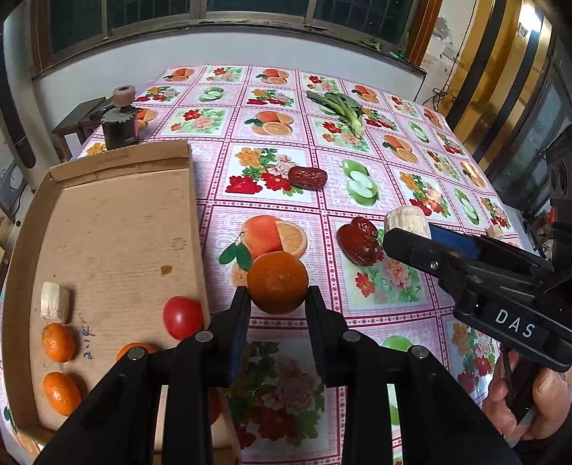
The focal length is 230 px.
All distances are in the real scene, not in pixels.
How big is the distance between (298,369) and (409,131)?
548mm

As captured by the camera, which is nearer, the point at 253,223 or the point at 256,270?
the point at 256,270

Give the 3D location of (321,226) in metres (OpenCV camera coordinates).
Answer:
(0.038, -0.006, 0.241)

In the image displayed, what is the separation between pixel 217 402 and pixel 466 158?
0.708 meters

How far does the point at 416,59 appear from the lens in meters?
0.941

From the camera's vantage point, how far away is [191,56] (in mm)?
936

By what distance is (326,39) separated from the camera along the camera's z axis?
914mm

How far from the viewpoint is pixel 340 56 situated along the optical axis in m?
0.994

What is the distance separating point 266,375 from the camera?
14.8 centimetres

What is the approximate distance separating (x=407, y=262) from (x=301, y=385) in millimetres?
118

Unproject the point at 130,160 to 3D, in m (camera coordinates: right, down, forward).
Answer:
(-0.182, -0.085, 0.216)

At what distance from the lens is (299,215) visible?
0.244m

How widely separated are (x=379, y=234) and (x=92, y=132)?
1454 mm

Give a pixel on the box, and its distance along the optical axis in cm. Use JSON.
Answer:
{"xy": [120, 212], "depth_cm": 19.8}

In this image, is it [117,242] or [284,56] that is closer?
[117,242]

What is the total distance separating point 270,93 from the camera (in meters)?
0.433

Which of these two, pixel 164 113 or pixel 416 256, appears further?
pixel 164 113

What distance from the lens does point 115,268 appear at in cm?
16.3
